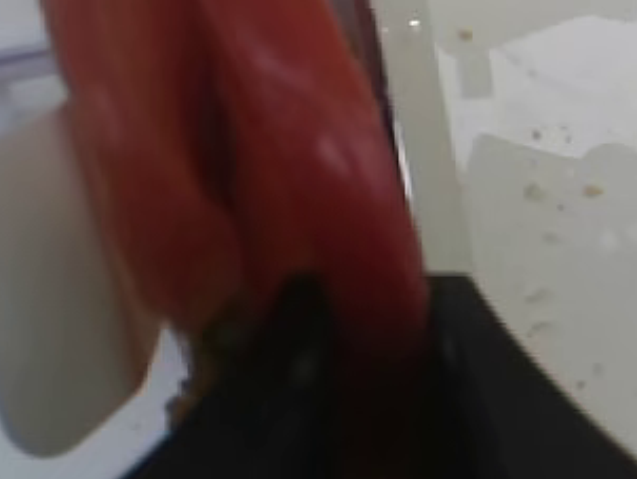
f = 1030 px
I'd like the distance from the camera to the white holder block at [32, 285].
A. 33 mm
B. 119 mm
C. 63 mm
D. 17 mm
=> B.
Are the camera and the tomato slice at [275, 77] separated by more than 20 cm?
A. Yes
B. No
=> B.
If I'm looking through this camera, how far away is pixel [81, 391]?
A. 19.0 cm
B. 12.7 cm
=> B.
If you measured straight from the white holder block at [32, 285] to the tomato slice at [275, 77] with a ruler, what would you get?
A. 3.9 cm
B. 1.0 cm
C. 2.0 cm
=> A.
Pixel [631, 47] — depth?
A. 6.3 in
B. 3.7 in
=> A.
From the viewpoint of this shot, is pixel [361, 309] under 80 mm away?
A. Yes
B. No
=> B.
